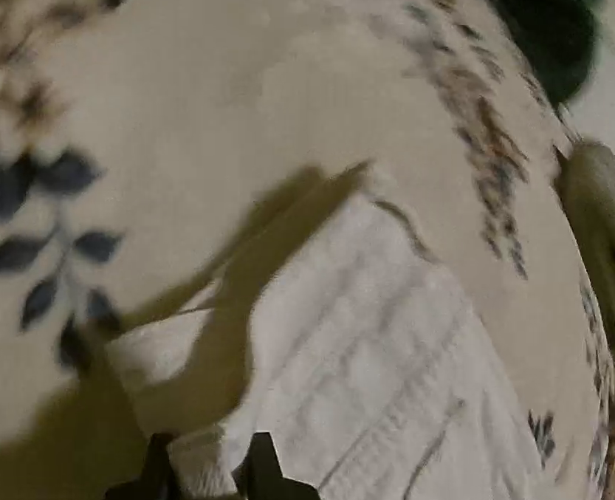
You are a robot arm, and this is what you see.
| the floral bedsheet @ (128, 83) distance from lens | 17 cm. |
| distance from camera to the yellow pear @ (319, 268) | Not visible. |
